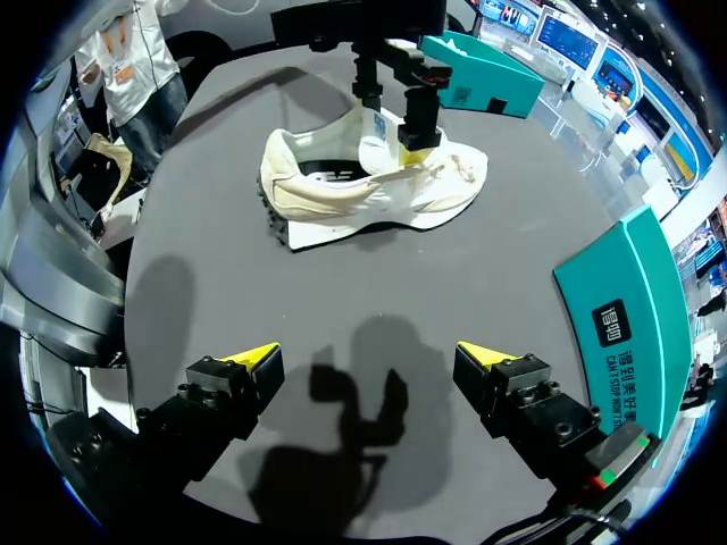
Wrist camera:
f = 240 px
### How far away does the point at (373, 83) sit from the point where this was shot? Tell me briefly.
The point at (373, 83) appears at a camera distance of 19.9 cm.

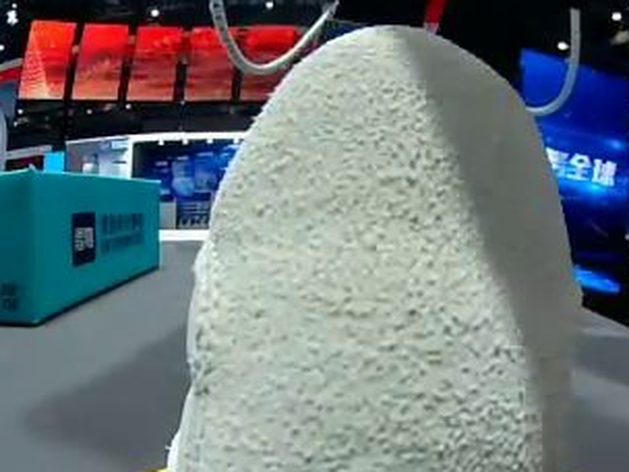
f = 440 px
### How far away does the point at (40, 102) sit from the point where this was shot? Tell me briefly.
The point at (40, 102) appears at a camera distance of 522.3 cm.

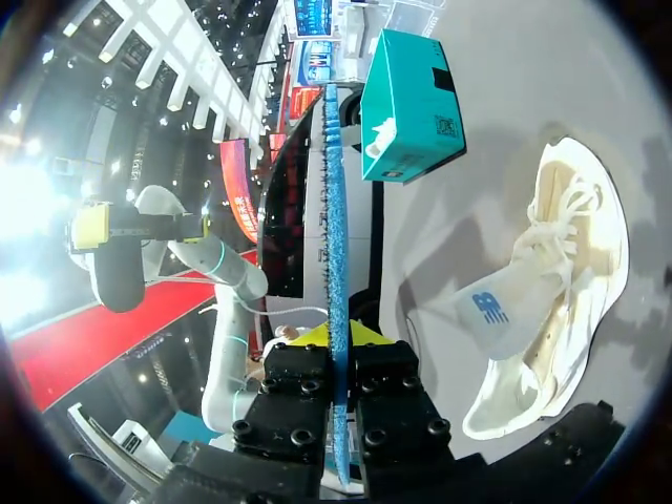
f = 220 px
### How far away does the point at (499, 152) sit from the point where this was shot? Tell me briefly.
The point at (499, 152) appears at a camera distance of 24.7 cm.

